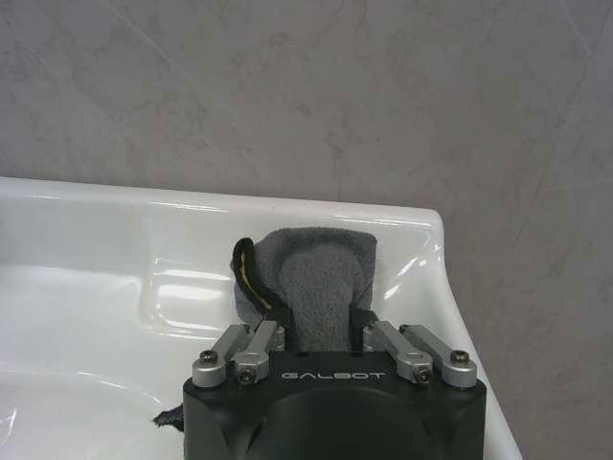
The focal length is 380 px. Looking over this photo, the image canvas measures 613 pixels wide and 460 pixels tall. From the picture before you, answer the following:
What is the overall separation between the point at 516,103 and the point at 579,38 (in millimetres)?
47

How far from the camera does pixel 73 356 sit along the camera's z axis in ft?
0.763

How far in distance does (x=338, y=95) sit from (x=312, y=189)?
7.0 centimetres

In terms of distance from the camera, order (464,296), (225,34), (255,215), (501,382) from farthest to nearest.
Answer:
1. (501,382)
2. (464,296)
3. (255,215)
4. (225,34)

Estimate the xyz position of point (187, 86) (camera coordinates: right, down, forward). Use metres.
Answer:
(-0.077, -0.098, 0.246)

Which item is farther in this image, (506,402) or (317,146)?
(506,402)

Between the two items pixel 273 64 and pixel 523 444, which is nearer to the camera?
pixel 273 64

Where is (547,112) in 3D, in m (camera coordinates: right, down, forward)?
(0.166, -0.081, 0.245)

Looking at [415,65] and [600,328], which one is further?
[600,328]

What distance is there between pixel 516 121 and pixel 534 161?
35 mm

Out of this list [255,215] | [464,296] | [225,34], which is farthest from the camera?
[464,296]

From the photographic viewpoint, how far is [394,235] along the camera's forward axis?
0.858 ft

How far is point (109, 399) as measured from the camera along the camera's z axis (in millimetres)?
215

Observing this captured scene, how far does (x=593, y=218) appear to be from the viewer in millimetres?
283

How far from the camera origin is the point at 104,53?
0.778ft

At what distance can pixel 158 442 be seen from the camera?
19.2 centimetres

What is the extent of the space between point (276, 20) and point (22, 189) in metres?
0.220

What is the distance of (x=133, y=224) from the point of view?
0.270 m

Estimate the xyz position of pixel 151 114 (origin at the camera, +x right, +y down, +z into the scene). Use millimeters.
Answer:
(-105, -83, 257)

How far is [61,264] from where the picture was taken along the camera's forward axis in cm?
28.6

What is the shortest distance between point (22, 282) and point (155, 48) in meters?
0.202

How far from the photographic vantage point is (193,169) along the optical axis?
0.277m

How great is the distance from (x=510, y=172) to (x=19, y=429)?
0.360 metres
